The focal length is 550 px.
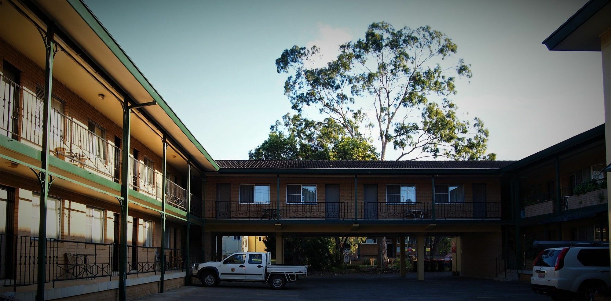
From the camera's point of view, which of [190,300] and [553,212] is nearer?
[190,300]

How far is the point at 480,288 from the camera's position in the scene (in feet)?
80.7

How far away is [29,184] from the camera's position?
14.1 m

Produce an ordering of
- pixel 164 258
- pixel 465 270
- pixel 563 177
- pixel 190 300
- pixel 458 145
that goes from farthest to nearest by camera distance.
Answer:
1. pixel 458 145
2. pixel 465 270
3. pixel 563 177
4. pixel 164 258
5. pixel 190 300

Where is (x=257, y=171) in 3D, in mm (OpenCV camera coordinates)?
(-2545, 1130, 29406)

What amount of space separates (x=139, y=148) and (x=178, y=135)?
2405 mm

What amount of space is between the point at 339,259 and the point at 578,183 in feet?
74.4

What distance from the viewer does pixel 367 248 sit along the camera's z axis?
66.4 m

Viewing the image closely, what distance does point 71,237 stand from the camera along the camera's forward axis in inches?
653

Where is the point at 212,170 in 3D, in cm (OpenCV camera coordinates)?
(-491, 107, 2923)

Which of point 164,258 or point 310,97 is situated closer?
point 164,258

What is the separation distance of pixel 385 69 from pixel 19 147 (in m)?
39.7

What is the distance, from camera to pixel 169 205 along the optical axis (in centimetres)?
2186

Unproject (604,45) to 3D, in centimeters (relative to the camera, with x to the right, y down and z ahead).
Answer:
(807, -284, 1493)

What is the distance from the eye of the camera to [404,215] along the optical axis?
1214 inches

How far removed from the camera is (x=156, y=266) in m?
22.5

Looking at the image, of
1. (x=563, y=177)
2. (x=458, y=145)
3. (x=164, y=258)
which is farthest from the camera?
(x=458, y=145)

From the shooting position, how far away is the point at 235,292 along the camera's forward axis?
22.5 m

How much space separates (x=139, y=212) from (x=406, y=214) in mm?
14791

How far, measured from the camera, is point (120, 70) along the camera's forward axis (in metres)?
14.3

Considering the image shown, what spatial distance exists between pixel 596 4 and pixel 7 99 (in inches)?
570

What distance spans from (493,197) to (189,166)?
17.1m
